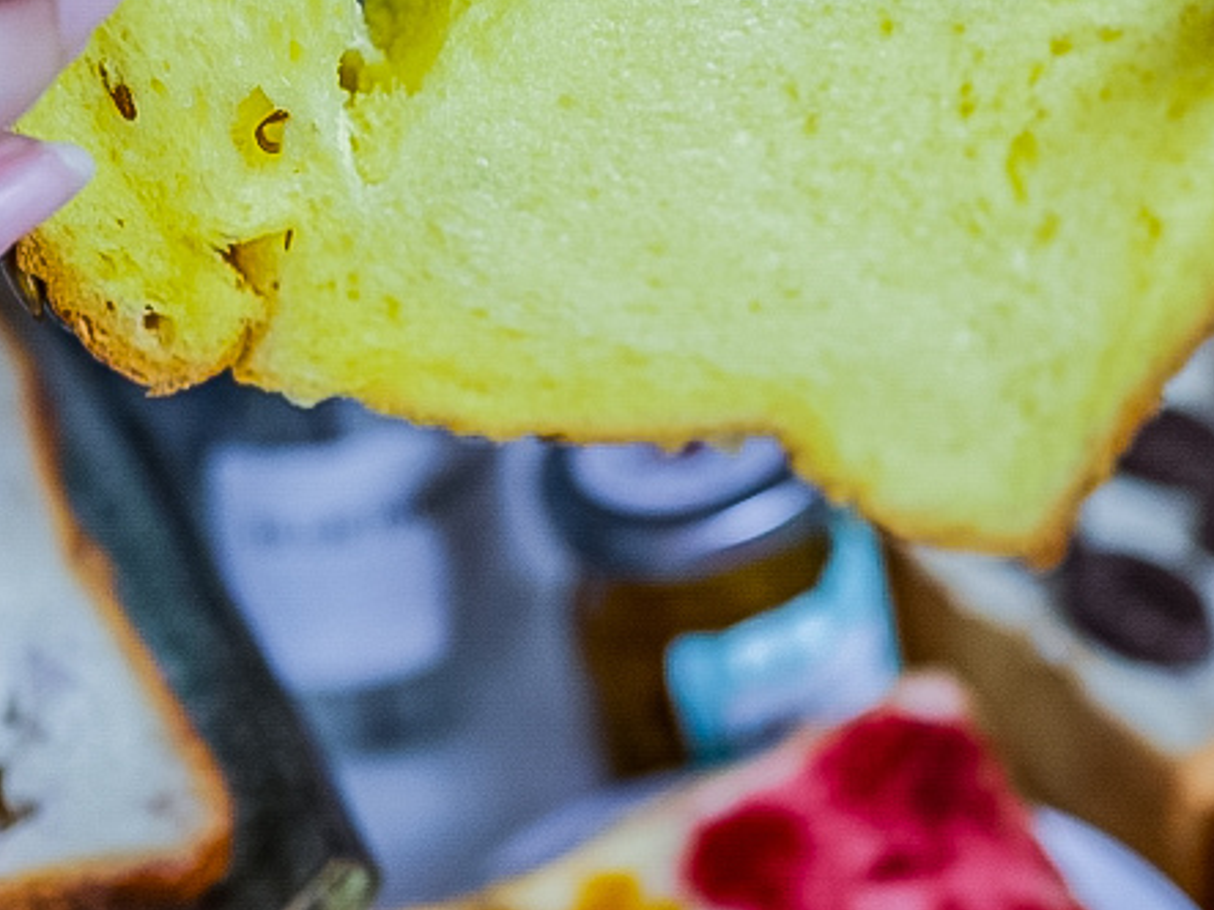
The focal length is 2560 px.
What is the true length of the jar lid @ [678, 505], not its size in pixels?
1.8 in
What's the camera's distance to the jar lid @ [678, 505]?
16.6 in
